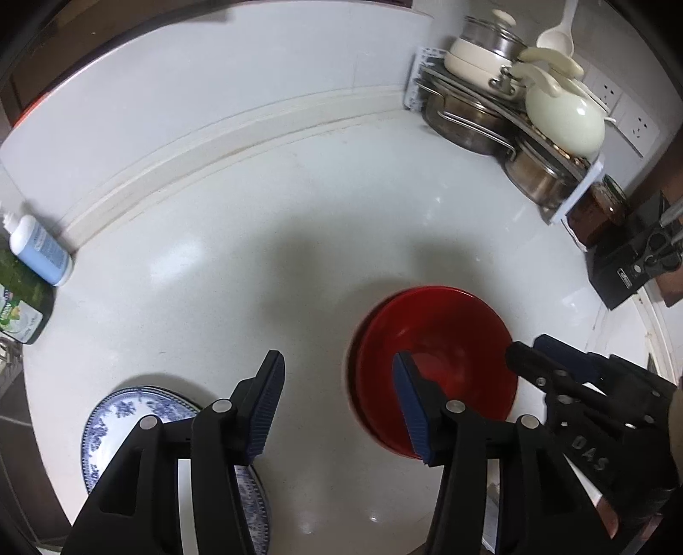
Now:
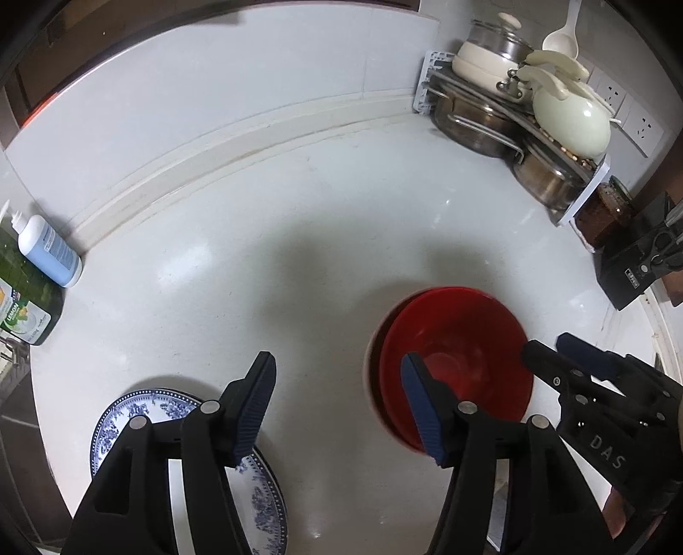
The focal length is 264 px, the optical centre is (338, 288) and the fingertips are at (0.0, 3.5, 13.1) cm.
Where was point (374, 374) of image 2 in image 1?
[351, 373]
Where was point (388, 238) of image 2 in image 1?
[381, 234]
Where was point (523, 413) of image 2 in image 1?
[508, 413]
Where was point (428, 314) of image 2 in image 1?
[411, 313]
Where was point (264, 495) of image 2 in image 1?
[246, 492]
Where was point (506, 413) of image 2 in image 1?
[492, 413]
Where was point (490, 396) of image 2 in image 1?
[477, 396]
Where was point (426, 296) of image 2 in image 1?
[408, 294]
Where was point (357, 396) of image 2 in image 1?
[339, 394]
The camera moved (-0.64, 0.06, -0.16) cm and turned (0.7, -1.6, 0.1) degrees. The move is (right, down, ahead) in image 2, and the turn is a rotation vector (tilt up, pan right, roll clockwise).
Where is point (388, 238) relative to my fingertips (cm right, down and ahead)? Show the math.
Match in image 1: (381, 234)
Lens distortion: small
Corrected for the turn = (381, 234) rotated by (-0.7, 1.6, -0.1) degrees = (388, 237)
Shift in y = 237 - 238 = -1 px, too small to triangulate
Depth ≈ 30.2 cm
Right of the camera ≈ 5.8 cm
Down from the camera ≈ -5.9 cm
Offset = (right, down, depth) - fingertips = (5.8, -5.9, 30.2) - (0.0, 3.5, 13.1) = (5.8, -9.4, 17.1) cm
If I closed now, would that point be between the fingertips? no
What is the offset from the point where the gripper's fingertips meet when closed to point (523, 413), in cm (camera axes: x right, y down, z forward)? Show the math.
Match in image 1: (508, 413)
Lens distortion: too large to triangulate
Depth ≈ 13.6 cm
Right of the camera ≈ 13.1 cm
Down from the camera ≈ 8.8 cm
Offset = (right, down, depth) - fingertips = (13.1, 8.8, 13.6) - (0.0, 3.5, 13.1) = (13.1, 5.3, 0.5) cm
If I closed now, would that point be between the fingertips? no
